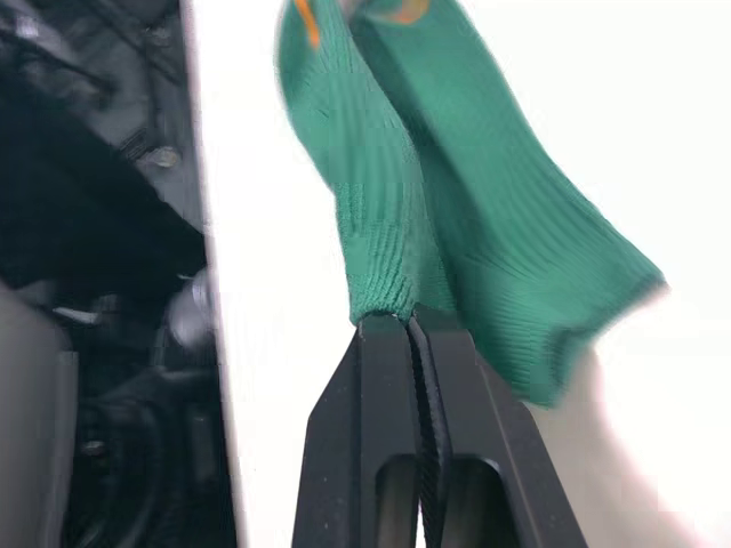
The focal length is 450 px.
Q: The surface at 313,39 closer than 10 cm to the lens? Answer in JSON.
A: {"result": false}
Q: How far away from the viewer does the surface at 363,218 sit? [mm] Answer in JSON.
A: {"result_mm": 113}
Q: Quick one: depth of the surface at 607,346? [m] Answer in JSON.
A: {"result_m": 0.133}
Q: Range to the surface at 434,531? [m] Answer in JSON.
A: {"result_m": 0.063}
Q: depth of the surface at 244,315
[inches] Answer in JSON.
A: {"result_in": 8.1}
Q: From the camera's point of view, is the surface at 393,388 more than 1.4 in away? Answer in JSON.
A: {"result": true}
